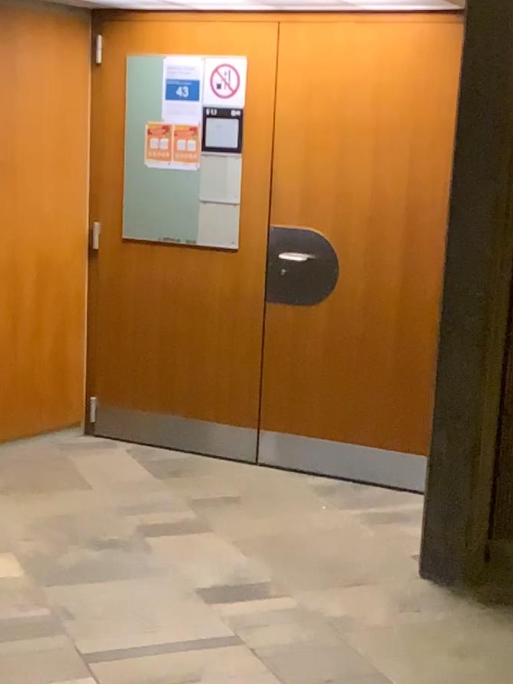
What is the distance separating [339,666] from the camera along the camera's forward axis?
11.6 ft

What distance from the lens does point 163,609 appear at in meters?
3.91

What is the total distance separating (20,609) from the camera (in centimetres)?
382

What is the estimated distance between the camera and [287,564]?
14.5 feet

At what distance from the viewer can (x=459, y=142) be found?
4.10 metres
